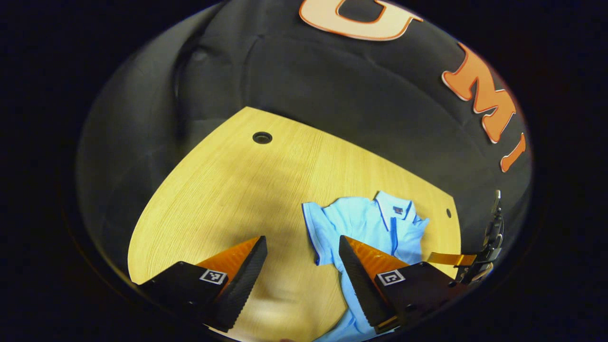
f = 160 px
Relative to the camera, pixel x=356, y=259 sits at a depth of 0.097 m.
Measured point to point, the spread sleeve at x=320, y=237 and pixel x=337, y=68 are 0.446 m apart.
The range offset of pixel x=337, y=68 beyond pixel x=401, y=263 is 0.212 m.
The spread sleeve at x=320, y=237 is at a depth of 0.270 m.
For pixel x=238, y=76 versus pixel x=321, y=279, closer to the camera is pixel x=321, y=279.
Pixel x=368, y=128 has a depth from the camera of 0.418 m.
Measured from the camera, pixel x=184, y=127 is 0.396 m away.
